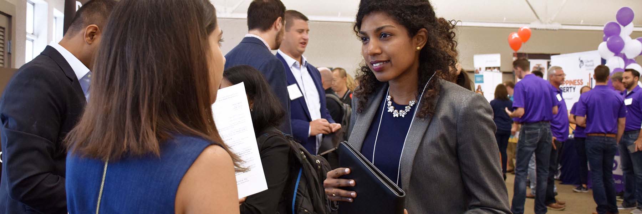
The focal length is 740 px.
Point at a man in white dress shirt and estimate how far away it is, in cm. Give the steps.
Location: (304, 86)
Endpoints: (289, 10), (316, 152)
Apparent span = √((316 - 289)² + (152 - 10)²) = 145 px
True span ≈ 90.5 cm
Distance from the camera = focal length · true span / apparent span = 740 · 90.5 / 145 = 461.9 cm
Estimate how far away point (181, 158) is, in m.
2.427
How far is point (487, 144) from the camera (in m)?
2.886
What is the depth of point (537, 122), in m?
6.598
